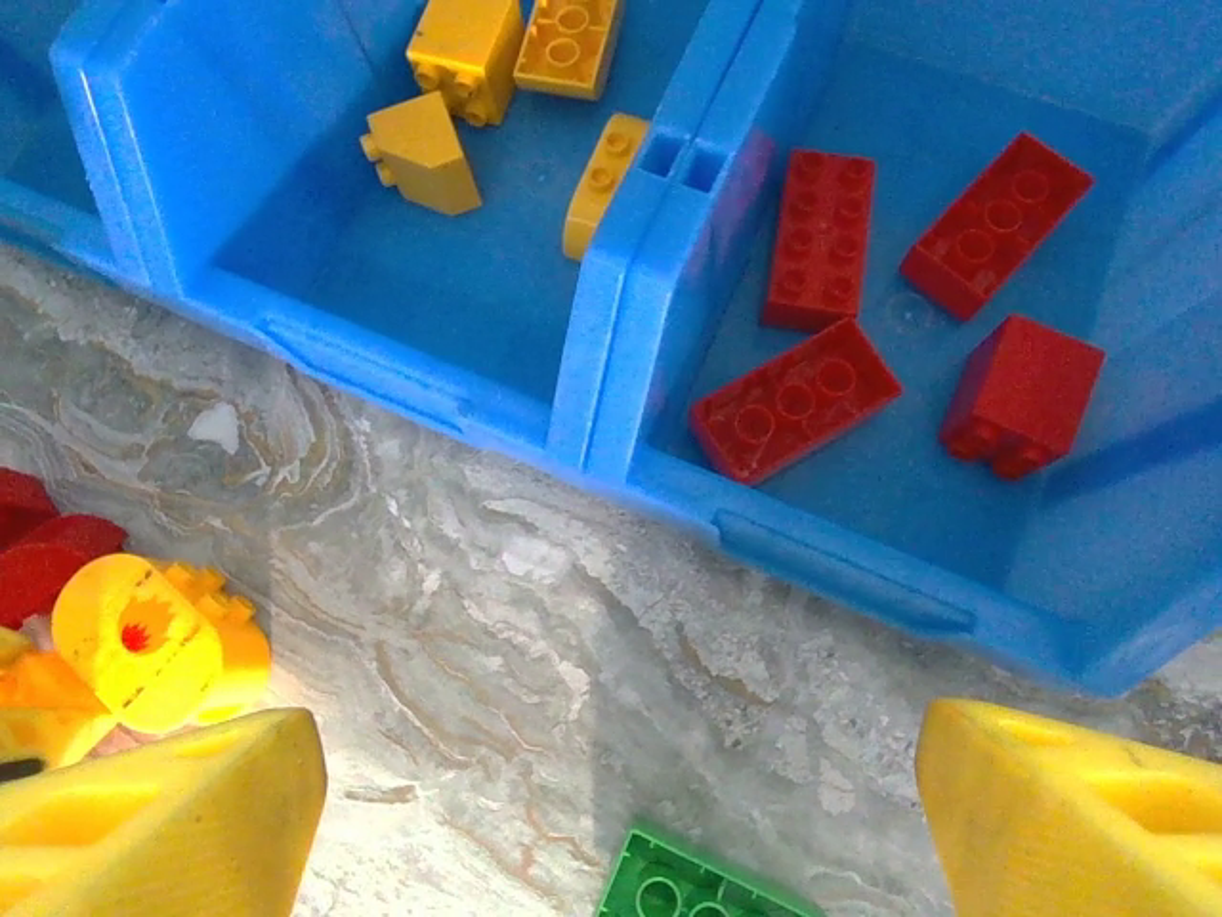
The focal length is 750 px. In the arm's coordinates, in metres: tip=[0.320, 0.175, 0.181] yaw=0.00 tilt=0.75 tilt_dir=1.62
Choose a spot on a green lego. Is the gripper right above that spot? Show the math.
Green lego: at (659, 879)
Going straight down, the gripper lands at: (647, 714)
Offset right in the picture ≈ 0.002 m
Offset up in the picture ≈ -0.046 m
Picture right, in the arm's axes = (cos(yaw), sin(yaw)) = (cos(0.00), sin(0.00)) = (1.000, 0.000)
Picture up, in the arm's axes = (-sin(yaw), cos(yaw)) = (0.000, 1.000)
Move = offset right × picture right + offset up × picture up = 0.002 × (1.000, 0.000) + (-0.046) × (0.000, 1.000) = (0.002, -0.046) m
Target = tip + move = (0.320, 0.175) + (0.002, -0.046) = (0.322, 0.129) m
Distance to move = √(0.002² + (-0.046)²) = 0.046 m
Lined up (within 0.02 m)? 0.046 ≥ 0.02, so no
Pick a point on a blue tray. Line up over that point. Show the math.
Blue tray: at (231, 201)
Going straight down, the gripper lands at: (647, 714)
Offset right in the picture ≈ -0.126 m
Offset up in the picture ≈ 0.159 m
Picture right, in the arm's axes = (cos(yaw), sin(yaw)) = (cos(0.00), sin(0.00)) = (1.000, 0.000)
Picture up, in the arm's axes = (-sin(yaw), cos(yaw)) = (0.000, 1.000)
Move = offset right × picture right + offset up × picture up = -0.126 × (1.000, 0.000) + 0.159 × (0.000, 1.000) = (-0.126, 0.159) m
Target = tip + move = (0.320, 0.175) + (-0.126, 0.159) = (0.194, 0.334) m
Distance to move = √((-0.126)² + 0.159²) = 0.203 m
Lined up to begin with (within 0.02 m)? 0.203 ≥ 0.02, so no
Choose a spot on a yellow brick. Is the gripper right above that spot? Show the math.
Yellow brick: at (464, 46)
Going straight down, the gripper lands at: (647, 714)
Offset right in the picture ≈ -0.060 m
Offset up in the picture ≈ 0.240 m
Picture right, in the arm's axes = (cos(yaw), sin(yaw)) = (cos(0.00), sin(0.00)) = (1.000, 0.000)
Picture up, in the arm's axes = (-sin(yaw), cos(yaw)) = (0.000, 1.000)
Move = offset right × picture right + offset up × picture up = -0.060 × (1.000, 0.000) + 0.240 × (0.000, 1.000) = (-0.060, 0.240) m
Target = tip + move = (0.320, 0.175) + (-0.060, 0.240) = (0.260, 0.415) m
Distance to move = √((-0.060)² + 0.240²) = 0.247 m
Lined up (within 0.02 m)? 0.247 ≥ 0.02, so no
